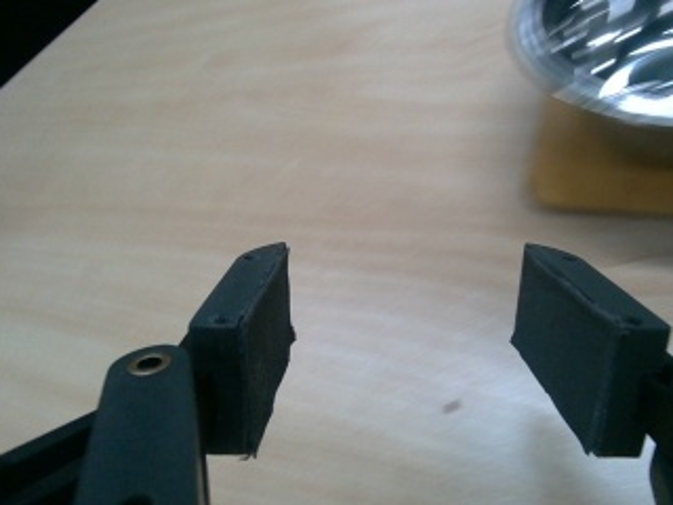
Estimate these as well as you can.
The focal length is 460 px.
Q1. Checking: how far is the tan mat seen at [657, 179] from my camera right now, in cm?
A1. Close to 15.9 cm.

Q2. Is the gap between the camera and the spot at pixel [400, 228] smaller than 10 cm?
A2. Nope

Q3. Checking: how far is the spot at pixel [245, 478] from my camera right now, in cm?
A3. Estimated at 15.8 cm.

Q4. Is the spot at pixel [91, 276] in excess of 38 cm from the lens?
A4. Nope

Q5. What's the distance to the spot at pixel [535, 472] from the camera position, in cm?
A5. 12.5 cm or so.

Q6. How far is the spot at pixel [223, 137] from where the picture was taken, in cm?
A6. Around 29.5 cm.

